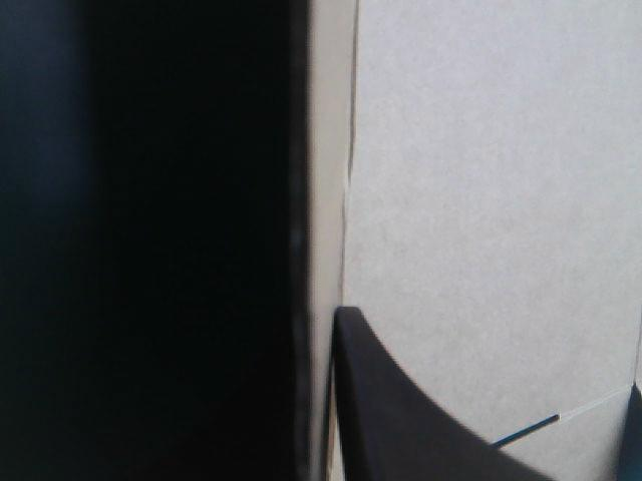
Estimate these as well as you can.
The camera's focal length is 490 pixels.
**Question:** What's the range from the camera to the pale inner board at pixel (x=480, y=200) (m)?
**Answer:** 0.168 m.

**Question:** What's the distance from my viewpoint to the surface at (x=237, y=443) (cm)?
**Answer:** 6.7 cm.

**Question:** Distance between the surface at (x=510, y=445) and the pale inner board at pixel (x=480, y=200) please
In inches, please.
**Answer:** 4.3 in.

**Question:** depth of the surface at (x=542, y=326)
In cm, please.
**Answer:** 20.0 cm.

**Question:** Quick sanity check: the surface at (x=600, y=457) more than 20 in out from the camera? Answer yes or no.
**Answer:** No.

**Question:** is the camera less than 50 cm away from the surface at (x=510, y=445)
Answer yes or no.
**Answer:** Yes.

